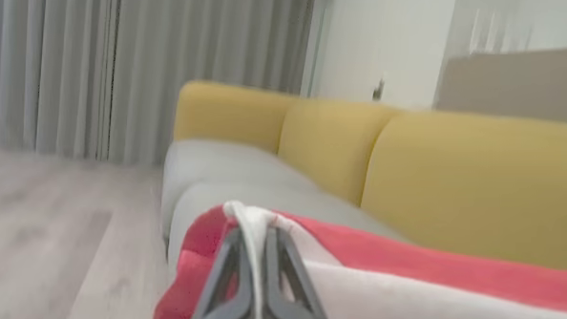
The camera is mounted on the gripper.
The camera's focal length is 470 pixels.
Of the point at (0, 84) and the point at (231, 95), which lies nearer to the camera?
the point at (231, 95)
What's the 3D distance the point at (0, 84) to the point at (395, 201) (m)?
2.99 meters
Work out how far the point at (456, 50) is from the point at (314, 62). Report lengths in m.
1.62 meters
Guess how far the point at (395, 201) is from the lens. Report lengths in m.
1.39 meters
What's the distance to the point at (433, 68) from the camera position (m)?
1.96 meters
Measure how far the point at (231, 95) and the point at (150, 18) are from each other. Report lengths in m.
1.12 meters
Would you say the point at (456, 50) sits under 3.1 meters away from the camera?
yes
